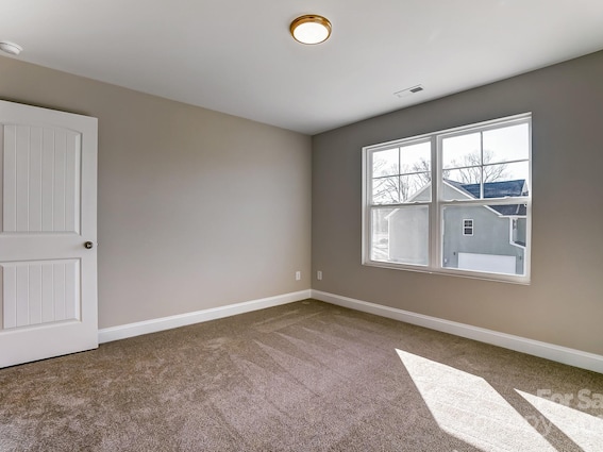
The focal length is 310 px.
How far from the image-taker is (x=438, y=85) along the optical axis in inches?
120

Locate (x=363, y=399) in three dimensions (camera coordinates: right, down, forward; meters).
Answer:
(0.41, 1.14, 2.06)

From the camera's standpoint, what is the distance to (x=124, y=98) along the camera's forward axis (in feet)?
10.4

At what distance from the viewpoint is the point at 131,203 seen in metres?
3.21

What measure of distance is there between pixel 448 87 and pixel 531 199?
132cm

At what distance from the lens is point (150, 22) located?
2149mm

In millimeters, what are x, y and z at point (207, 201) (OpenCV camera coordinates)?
(-1110, -291, 3758)

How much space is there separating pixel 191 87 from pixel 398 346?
3.21 m

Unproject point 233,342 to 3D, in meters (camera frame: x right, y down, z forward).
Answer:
(-0.65, 1.12, 3.03)

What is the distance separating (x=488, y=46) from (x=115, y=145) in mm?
3376

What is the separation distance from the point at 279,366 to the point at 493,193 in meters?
2.55

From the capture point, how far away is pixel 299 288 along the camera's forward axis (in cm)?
471

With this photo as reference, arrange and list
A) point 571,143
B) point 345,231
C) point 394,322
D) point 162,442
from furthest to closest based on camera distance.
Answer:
point 345,231 → point 394,322 → point 571,143 → point 162,442

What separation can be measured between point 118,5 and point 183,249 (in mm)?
2288

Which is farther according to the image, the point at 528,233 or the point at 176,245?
the point at 176,245

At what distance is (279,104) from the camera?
3594 millimetres

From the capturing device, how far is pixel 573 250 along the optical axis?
253 cm

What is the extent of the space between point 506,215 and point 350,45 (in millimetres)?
2093

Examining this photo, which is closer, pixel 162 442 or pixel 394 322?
pixel 162 442

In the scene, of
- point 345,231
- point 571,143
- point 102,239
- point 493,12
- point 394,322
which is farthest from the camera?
point 345,231

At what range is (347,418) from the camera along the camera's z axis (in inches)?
73.4

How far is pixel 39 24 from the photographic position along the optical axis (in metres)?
2.21

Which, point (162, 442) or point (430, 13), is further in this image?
point (430, 13)
